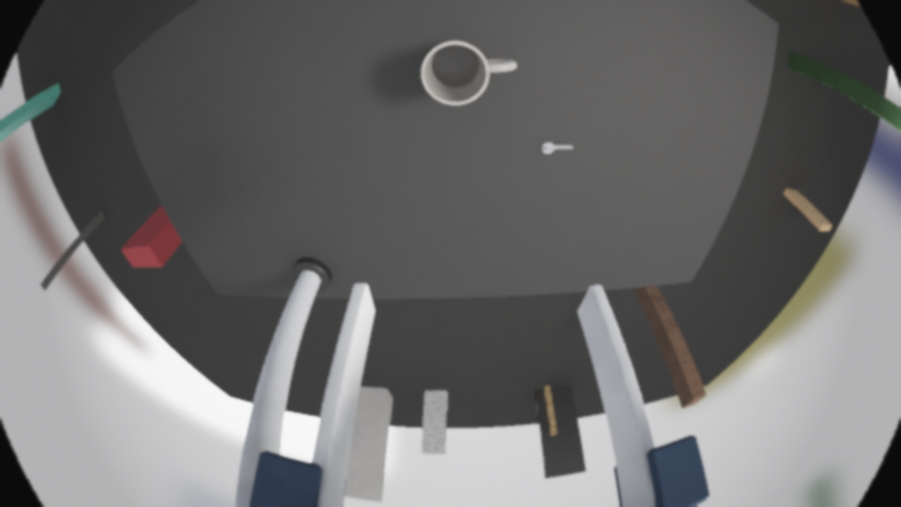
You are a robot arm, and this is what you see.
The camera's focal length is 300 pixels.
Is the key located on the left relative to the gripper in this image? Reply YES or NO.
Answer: NO
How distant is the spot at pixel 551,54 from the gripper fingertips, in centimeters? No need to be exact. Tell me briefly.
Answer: Looks like 39 centimeters.
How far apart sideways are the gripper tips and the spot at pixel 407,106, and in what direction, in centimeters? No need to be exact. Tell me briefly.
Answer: Probably 7 centimeters left.
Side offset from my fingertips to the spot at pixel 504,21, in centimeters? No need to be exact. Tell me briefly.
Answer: 6 centimeters right, roughly.
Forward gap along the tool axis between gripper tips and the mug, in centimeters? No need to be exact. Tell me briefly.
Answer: Still 36 centimeters.
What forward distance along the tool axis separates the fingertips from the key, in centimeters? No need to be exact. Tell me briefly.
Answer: Roughly 36 centimeters ahead of the tips.
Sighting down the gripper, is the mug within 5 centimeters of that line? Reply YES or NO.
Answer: YES
